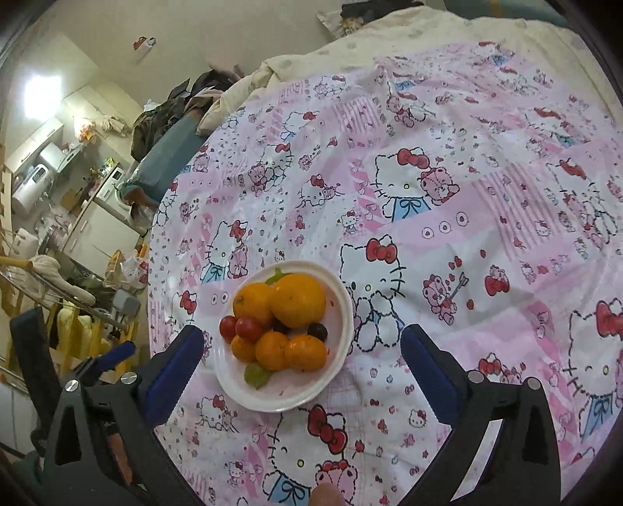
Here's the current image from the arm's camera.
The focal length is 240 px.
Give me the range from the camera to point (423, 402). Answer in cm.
About 16.7 cm
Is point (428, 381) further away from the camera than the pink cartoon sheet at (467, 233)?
No
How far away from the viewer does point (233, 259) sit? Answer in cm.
About 39.6 cm
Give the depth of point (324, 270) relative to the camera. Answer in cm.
About 29.0 cm
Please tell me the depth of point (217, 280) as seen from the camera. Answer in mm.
About 386 mm
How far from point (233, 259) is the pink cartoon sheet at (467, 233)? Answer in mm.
About 348 mm
